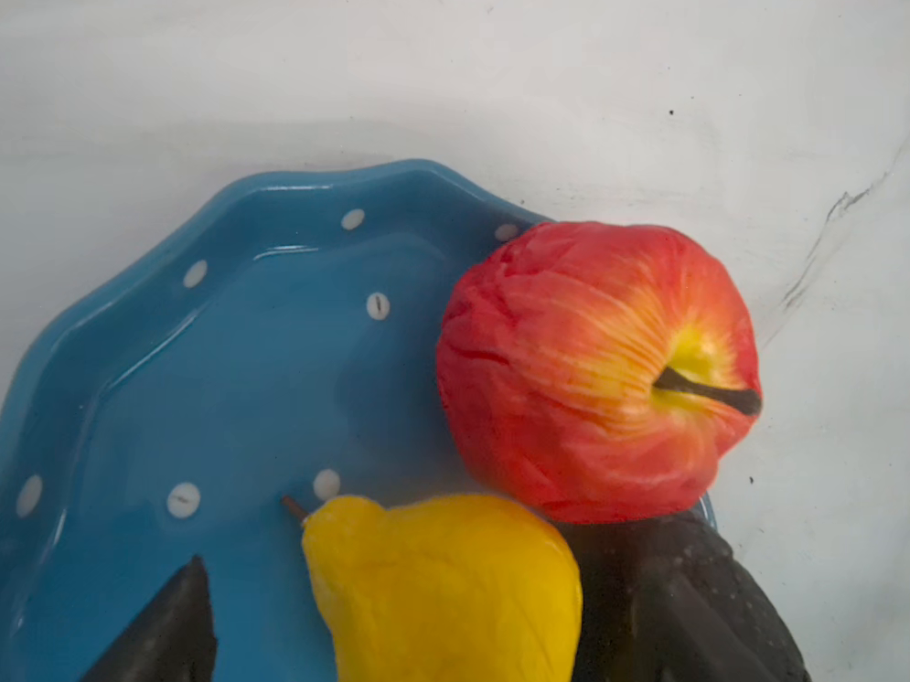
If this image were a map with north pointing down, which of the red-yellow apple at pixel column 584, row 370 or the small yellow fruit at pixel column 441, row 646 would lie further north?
The small yellow fruit.
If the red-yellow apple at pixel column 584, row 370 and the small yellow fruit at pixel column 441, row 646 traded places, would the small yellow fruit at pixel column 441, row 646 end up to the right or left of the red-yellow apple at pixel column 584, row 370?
Right.
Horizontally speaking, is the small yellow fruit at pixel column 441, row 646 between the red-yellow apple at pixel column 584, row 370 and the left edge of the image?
Yes.
